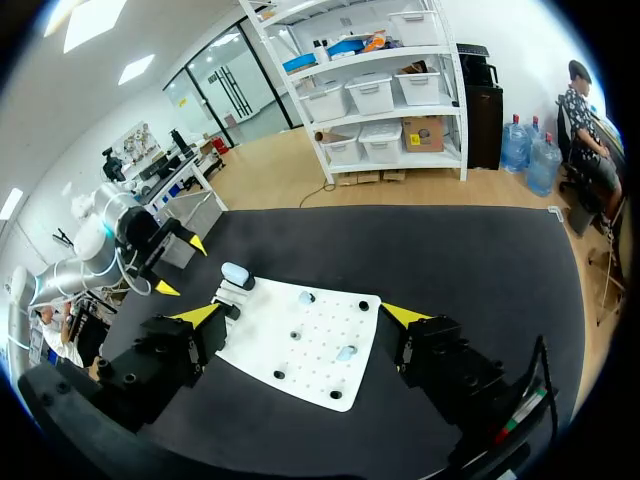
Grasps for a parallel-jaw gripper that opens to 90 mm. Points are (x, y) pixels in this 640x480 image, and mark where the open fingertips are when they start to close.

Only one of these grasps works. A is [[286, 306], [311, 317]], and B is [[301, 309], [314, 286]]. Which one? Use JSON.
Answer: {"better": "B", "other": "misses"}

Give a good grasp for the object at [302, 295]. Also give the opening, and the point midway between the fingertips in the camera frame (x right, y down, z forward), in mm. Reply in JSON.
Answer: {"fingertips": [[301, 307], [311, 287]], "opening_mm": 34, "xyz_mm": [-1, 94, 300]}

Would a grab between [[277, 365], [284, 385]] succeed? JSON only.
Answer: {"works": true}

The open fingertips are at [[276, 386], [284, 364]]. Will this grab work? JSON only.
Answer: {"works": true}

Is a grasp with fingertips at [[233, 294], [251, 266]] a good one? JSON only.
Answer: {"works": true}

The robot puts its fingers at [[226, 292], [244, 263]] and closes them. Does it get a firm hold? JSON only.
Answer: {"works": true}

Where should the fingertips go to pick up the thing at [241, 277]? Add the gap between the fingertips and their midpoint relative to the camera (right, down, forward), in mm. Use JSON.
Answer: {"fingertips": [[234, 291], [248, 268]], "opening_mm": 47, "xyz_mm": [-113, 79, 344]}

